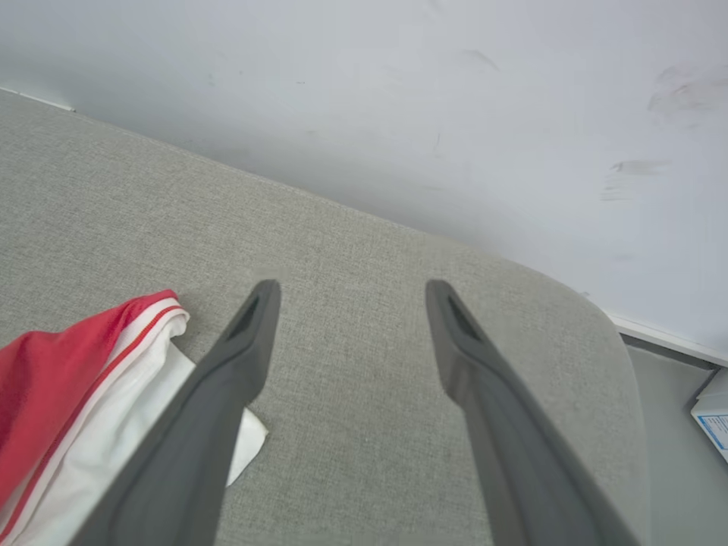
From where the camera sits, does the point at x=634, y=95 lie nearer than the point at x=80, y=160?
nope
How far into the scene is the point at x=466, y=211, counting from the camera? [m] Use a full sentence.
Relative to the camera, the point at x=466, y=211 sits at a depth of 0.516 meters.
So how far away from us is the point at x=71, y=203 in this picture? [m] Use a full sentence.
The point at x=71, y=203 appears at a camera distance of 0.254 meters.
